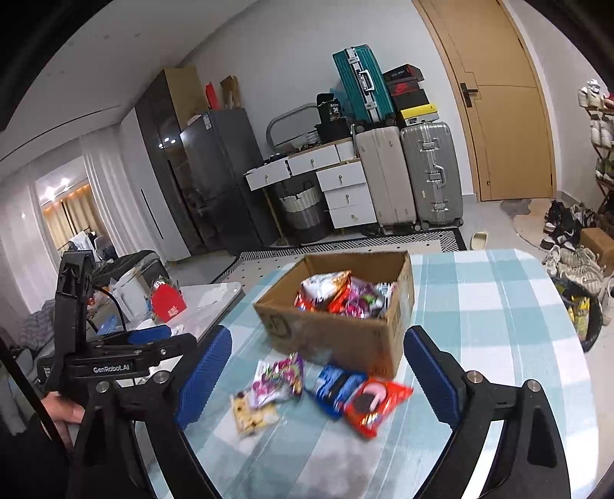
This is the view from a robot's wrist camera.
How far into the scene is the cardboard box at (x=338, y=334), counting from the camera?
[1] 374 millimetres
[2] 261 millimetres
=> [2]
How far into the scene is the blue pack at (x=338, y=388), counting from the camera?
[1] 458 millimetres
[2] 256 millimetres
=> [2]
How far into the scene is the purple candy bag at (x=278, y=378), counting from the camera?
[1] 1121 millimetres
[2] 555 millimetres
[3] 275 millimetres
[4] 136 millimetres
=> [3]
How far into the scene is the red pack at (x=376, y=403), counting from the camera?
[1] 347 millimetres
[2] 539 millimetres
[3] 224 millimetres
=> [3]
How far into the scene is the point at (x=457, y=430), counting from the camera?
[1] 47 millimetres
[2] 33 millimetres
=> [1]
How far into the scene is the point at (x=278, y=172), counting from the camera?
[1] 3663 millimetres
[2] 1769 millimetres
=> [2]
